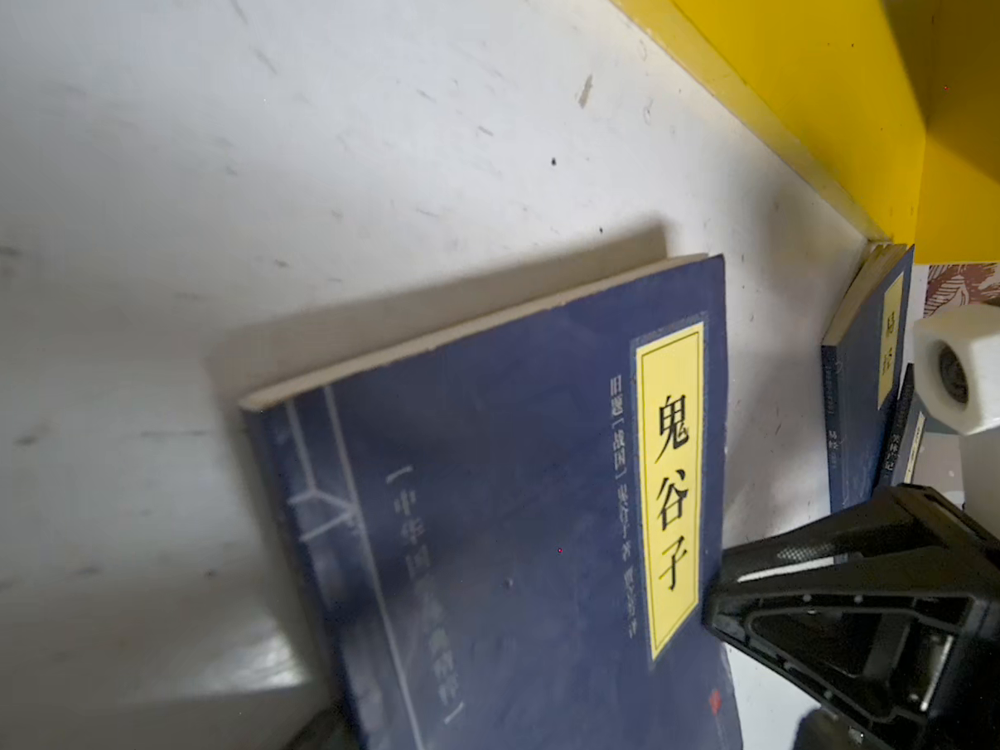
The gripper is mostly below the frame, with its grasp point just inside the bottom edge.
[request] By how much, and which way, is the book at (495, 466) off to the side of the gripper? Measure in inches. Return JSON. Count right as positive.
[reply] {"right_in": -0.5}
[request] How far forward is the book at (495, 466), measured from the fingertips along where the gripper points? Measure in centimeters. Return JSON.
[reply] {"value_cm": 3.1}
